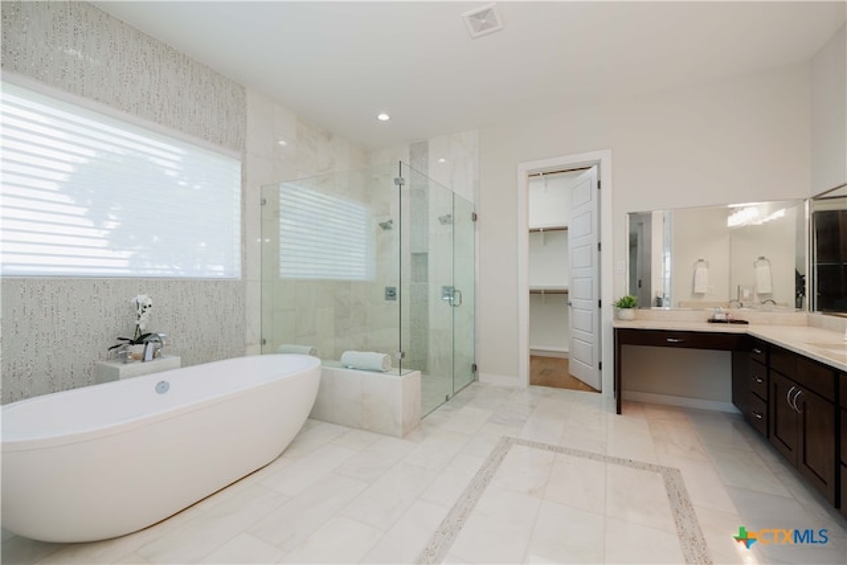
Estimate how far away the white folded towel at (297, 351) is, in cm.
307.2
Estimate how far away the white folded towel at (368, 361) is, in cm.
273.4
